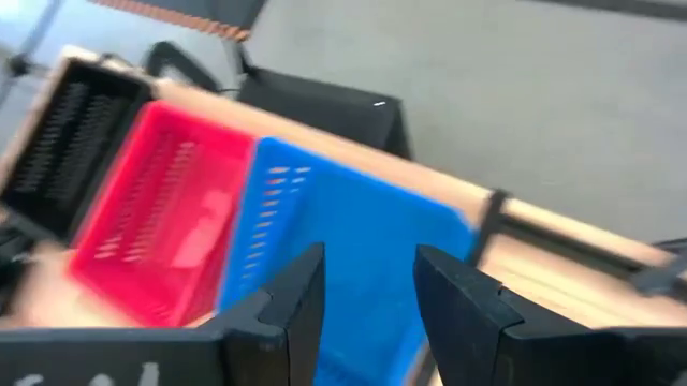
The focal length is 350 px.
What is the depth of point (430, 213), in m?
0.214
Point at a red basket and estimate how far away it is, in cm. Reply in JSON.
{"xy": [154, 237], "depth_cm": 31.7}
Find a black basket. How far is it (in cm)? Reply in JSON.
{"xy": [101, 97], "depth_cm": 36.3}
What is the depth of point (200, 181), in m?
0.319
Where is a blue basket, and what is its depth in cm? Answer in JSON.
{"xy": [313, 202], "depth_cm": 24.0}
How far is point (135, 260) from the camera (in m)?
0.306
